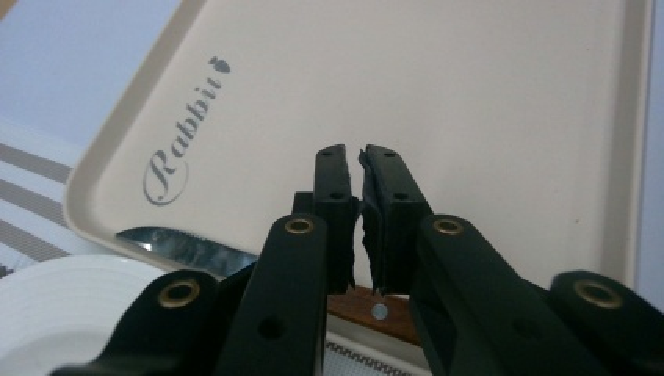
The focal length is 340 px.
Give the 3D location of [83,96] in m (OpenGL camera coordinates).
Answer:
(-0.179, 0.066, -0.243)

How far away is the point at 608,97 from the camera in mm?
152

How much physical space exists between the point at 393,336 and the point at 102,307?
11.8 centimetres

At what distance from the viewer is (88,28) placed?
276 mm

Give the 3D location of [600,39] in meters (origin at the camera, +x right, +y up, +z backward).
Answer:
(0.130, 0.072, -0.164)

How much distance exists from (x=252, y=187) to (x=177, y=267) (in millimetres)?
53

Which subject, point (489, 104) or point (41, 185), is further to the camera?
point (41, 185)

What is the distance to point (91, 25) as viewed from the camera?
276 mm

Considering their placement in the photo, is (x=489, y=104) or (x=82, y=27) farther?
(x=82, y=27)

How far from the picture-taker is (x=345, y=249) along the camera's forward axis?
83 millimetres

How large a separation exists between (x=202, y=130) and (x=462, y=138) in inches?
5.66

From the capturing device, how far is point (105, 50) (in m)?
0.26

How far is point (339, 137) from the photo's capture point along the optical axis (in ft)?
0.58

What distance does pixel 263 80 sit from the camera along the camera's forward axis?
204mm

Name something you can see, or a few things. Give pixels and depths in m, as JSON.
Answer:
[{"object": "shiny serrated steel blade", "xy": [176, 248], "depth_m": 0.169}, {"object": "brown wooden handle", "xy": [376, 309], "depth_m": 0.130}]

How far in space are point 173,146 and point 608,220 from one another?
21.7 cm

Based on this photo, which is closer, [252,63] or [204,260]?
[204,260]

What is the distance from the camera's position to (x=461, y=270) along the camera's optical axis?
6.3 centimetres
